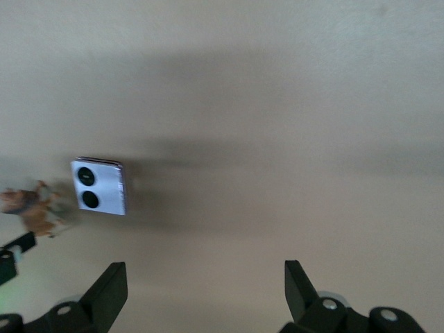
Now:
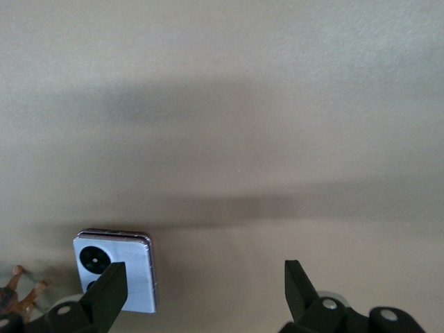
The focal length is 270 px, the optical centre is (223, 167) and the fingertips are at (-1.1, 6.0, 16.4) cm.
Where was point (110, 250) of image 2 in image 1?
[96, 170]
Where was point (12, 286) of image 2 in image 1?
[36, 191]
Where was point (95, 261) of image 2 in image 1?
[86, 177]
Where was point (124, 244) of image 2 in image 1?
[105, 167]
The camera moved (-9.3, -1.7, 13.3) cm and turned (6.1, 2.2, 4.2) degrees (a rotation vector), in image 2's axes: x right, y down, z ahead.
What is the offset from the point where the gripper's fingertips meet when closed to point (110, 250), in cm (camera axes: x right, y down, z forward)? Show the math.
Match in image 1: (96, 170)
Lens distortion: small
With the camera's turn undone = (96, 170) rotated by (-6.1, -2.2, -4.2) degrees = (84, 209)
Shift in y = 209 - 250 = -41 px
Pixels from centre = 209 - 167 = 42 px
Depth = (focal length × move down - pixels from centre × move ahead) / shift = (270 × (-1.7) - 42 × 13.3) / (-41) = (-459 - 558.6) / (-41) = -1017.6 / (-41) = 24.8 cm
Right of the camera = (x - centre x) × depth / focal length = (110 - 223) × 24.8 / 270 = -10.4 cm
Down from the camera = (y - centre y) × depth / focal length = (250 - 167) × 24.8 / 270 = 7.6 cm
Offset = (right, down, depth) - fingertips = (-10.4, 7.6, 24.8) - (-1.1, 6.0, 16.4) = (-9.3, 1.6, 8.4) cm
Is that point where the fingertips would close? no
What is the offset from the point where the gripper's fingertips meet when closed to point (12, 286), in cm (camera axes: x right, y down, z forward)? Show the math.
Match in image 1: (36, 191)
Lens distortion: small
With the camera's turn undone = (36, 191) rotated by (-6.1, -2.2, -4.2) degrees = (20, 236)
Shift in y = 236 - 286 = -50 px
Pixels from centre = 236 - 167 = 69 px
Depth = (focal length × move down - pixels from centre × move ahead) / shift = (270 × (-1.7) - 69 × 13.3) / (-50) = (-459 - 917.7) / (-50) = -1376.7 / (-50) = 27.5 cm
Right of the camera ≈ -21.8 cm
Down from the camera ≈ 12.4 cm
Offset = (right, down, depth) - fingertips = (-21.8, 12.4, 27.5) - (-1.1, 6.0, 16.4) = (-20.7, 6.4, 11.1) cm
Is that point where the fingertips would close? no
